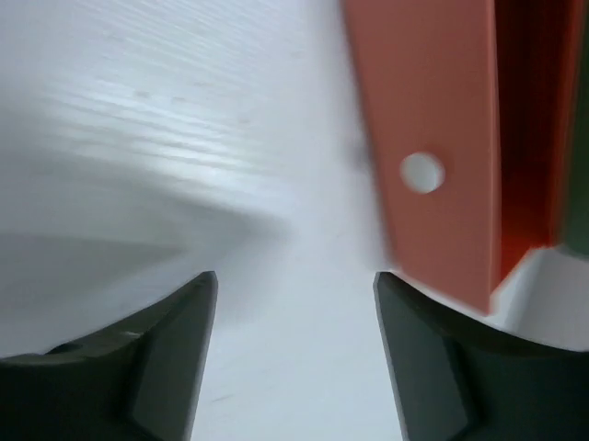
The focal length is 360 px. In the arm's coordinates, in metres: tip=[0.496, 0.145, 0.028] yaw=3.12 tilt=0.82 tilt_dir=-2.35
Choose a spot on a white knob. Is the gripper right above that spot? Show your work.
White knob: at (422, 172)
Going straight down, the gripper lands at: (245, 252)
Offset right in the image ≈ 0.081 m
Offset up in the image ≈ 0.037 m
Image right, in the arm's axes = (cos(yaw), sin(yaw)) = (cos(3.12), sin(3.12)) = (-1.000, 0.022)
Image up, in the arm's axes = (-sin(yaw), cos(yaw)) = (-0.022, -1.000)
Move = offset right × image right + offset up × image up = 0.081 × (-1.000, 0.022) + 0.037 × (-0.022, -1.000) = (-0.082, -0.035) m
New position = tip + move = (0.496, 0.145) + (-0.082, -0.035) = (0.414, 0.110) m
Distance to move = √((-0.082)² + (-0.035)²) = 0.089 m
Lined up (within 0.02 m)? 0.089 ≥ 0.02, so no
